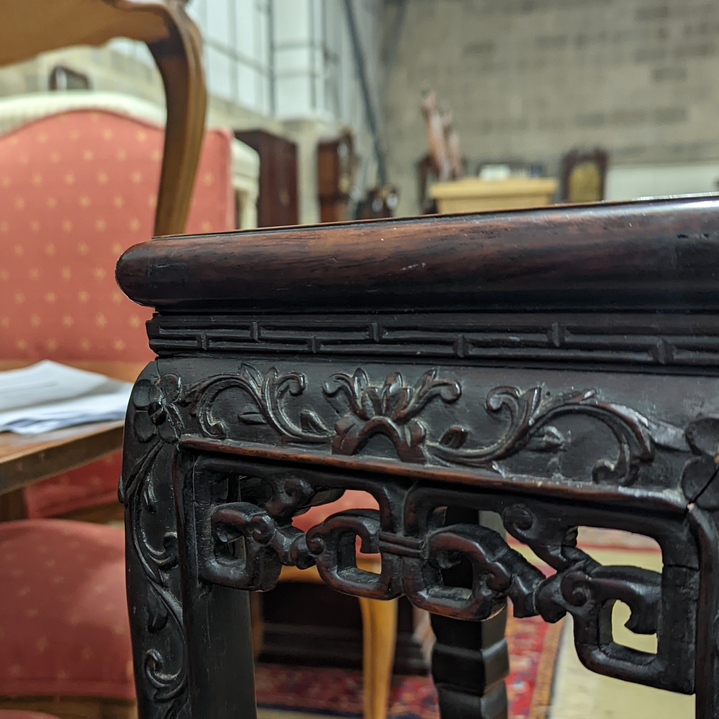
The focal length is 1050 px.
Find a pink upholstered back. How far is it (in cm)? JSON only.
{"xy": [63, 251], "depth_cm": 122.3}
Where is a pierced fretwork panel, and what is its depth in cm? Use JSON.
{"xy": [437, 560], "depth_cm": 41.0}
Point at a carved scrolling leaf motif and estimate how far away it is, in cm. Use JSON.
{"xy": [409, 420], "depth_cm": 39.5}
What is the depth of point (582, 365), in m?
0.361
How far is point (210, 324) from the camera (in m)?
0.450
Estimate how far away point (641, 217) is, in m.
0.331
